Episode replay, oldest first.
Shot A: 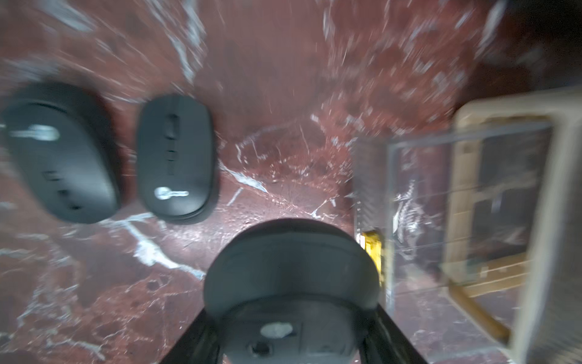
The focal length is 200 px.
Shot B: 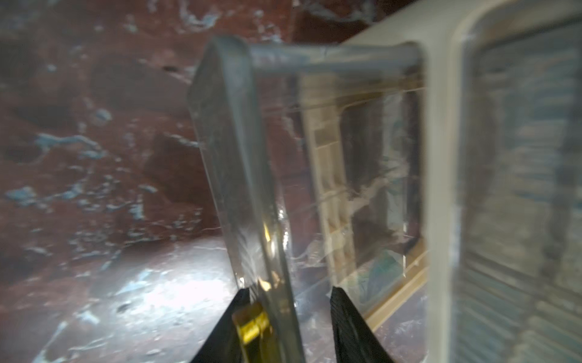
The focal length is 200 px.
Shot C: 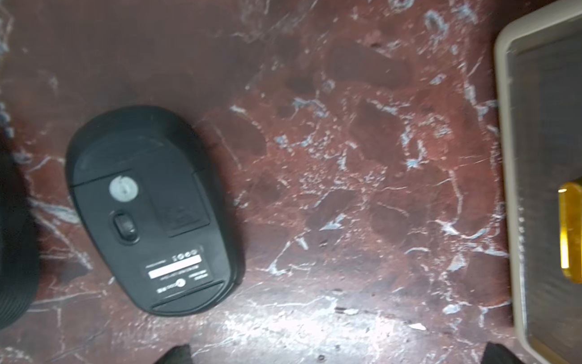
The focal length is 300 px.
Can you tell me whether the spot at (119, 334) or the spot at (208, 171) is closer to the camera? the spot at (208, 171)
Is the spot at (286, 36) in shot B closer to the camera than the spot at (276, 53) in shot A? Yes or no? yes
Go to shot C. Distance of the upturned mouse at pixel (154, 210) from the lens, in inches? roughly 5.7 in
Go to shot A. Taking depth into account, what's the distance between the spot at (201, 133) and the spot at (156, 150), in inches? roughly 1.3 in
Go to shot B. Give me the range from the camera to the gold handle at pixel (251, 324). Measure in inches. roughly 2.9 in
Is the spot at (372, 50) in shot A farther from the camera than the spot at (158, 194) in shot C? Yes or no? yes
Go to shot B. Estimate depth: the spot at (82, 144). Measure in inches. roughly 3.4 in
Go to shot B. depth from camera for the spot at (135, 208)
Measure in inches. roughly 3.9 in
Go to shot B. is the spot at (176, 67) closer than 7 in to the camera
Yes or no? yes
